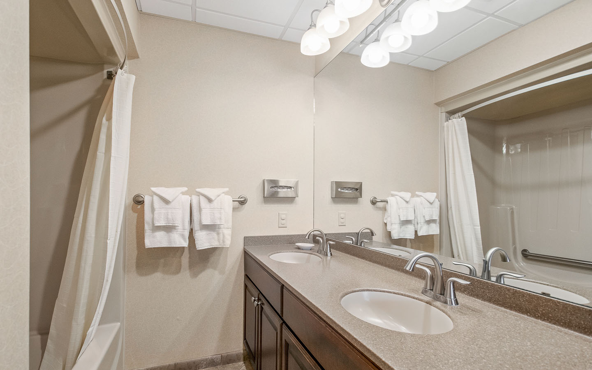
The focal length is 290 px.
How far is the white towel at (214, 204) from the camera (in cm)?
181.6
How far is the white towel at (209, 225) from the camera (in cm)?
182.8
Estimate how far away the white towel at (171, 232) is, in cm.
173.4
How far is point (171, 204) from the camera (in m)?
1.720
